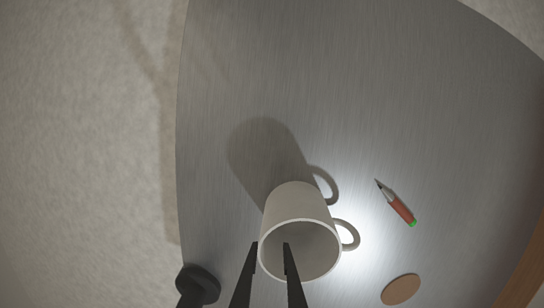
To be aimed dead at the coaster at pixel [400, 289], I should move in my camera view down.
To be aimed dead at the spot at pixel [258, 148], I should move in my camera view up.
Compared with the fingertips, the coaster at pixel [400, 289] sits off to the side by 0.265 meters right.
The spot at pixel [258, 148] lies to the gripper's left.
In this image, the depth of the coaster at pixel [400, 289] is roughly 0.360 meters.
